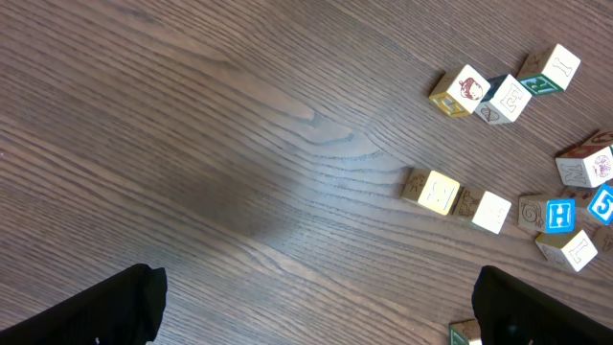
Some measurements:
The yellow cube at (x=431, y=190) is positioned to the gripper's right.
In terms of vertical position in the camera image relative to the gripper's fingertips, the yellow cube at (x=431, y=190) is further up.
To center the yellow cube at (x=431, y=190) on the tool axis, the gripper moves 0.104 m right and 0.055 m down.
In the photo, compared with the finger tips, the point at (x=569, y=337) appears lower.
